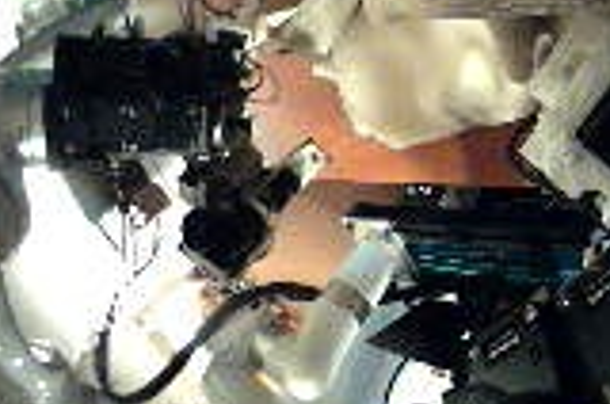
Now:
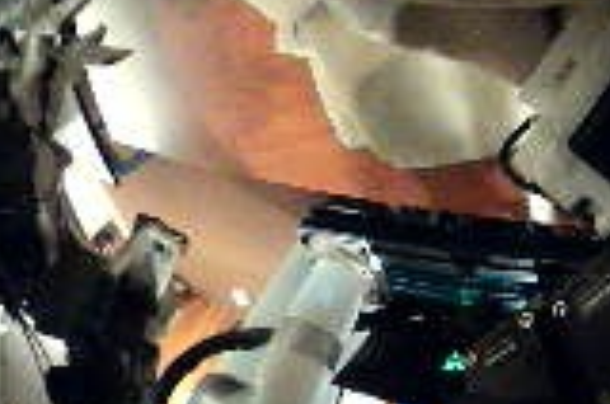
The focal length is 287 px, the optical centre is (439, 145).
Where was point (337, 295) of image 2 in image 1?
[368, 265]
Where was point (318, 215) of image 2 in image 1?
[360, 207]
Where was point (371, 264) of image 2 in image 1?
[396, 242]
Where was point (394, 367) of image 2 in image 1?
[420, 335]
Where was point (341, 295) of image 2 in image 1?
[371, 265]
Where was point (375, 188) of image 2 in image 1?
[371, 176]
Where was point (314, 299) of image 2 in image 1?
[352, 268]
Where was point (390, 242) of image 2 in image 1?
[405, 224]
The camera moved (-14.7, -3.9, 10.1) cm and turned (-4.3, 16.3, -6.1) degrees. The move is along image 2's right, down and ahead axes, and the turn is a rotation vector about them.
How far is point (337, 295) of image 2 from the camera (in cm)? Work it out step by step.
In image 1: (368, 265)
Lens distortion: too large to triangulate
Estimated depth: about 35.2 cm
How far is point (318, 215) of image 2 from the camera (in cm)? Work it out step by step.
In image 1: (360, 207)
Lens distortion: too large to triangulate
Estimated depth: about 41.1 cm
